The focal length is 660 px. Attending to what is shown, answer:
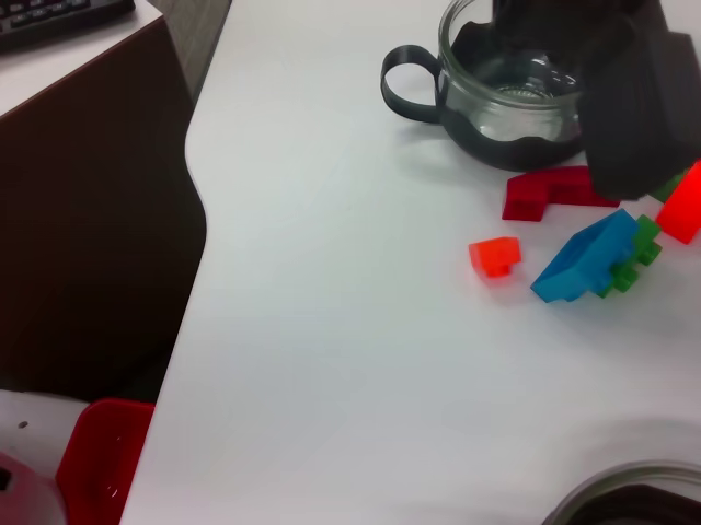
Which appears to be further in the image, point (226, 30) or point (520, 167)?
point (226, 30)

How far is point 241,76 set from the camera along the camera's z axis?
32.8cm

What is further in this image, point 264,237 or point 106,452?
point 106,452

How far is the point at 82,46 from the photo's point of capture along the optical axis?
62.7cm

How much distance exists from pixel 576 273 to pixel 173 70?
1.878ft

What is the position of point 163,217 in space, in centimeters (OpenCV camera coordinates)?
(-23.6, -6.0, 81.1)

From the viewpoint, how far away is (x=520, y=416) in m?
0.234

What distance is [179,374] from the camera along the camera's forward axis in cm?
24.9

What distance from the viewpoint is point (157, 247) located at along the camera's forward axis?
0.831 metres

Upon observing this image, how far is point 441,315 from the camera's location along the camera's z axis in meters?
0.255

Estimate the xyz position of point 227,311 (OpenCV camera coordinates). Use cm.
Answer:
(-5.1, 1.8, 26.1)

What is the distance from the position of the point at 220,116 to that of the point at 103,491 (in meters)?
0.540

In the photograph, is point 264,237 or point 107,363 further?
point 107,363

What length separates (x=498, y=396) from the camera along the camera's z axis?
0.238 meters

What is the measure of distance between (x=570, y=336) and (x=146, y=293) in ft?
2.308

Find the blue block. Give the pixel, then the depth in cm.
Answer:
(581, 260), 23.2 cm

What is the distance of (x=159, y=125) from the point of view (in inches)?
28.48

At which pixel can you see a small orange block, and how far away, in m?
(495,256), 0.251 m

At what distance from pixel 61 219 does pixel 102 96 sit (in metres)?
0.136
